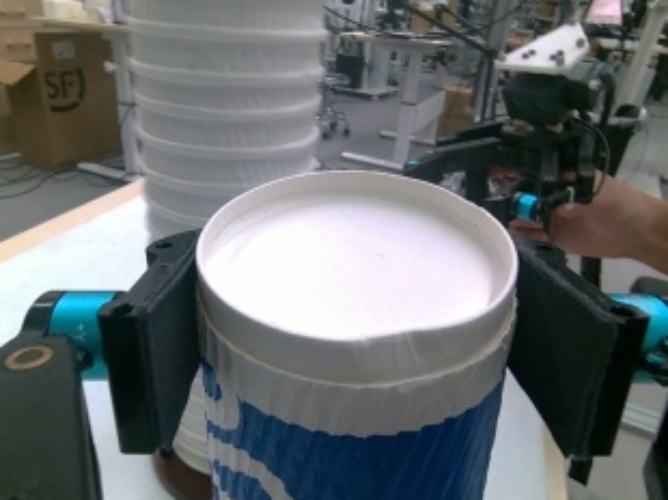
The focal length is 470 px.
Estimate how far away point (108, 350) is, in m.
0.073
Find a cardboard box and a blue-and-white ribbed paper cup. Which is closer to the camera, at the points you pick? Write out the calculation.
Cardboard box: pixel (59, 85), depth ≈ 227.7 cm
Blue-and-white ribbed paper cup: pixel (358, 266), depth ≈ 9.1 cm
Comparison: 9.1 < 227.7
Closer: blue-and-white ribbed paper cup
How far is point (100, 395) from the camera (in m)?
0.318
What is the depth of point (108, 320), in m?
0.072
